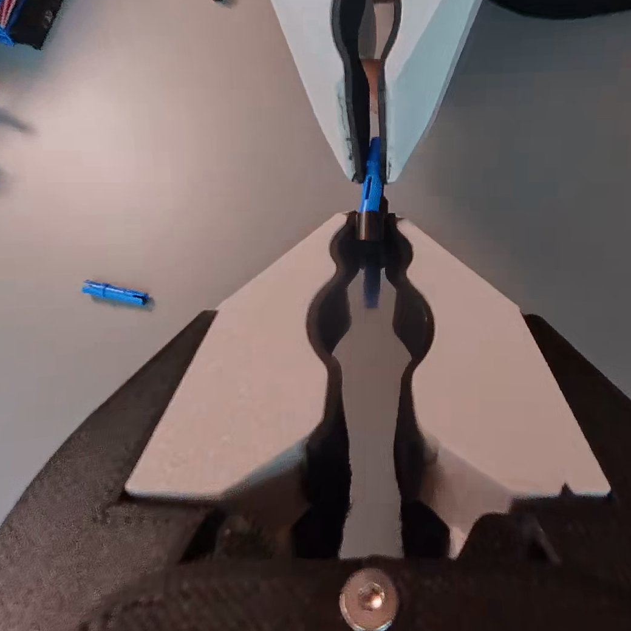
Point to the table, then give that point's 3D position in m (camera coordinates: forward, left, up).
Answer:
[52,376], at (0.196, 0.093, -0.020)

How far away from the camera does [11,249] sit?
8.30 inches

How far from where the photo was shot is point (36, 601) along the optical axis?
0.201 feet

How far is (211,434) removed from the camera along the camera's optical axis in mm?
76

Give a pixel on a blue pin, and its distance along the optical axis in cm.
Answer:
[371,178], 12.3 cm

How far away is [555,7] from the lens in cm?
20.2

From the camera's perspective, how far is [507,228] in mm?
187

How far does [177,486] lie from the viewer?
0.231 ft

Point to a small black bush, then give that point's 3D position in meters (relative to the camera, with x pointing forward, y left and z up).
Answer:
(366, 226), at (0.122, -0.014, 0.024)
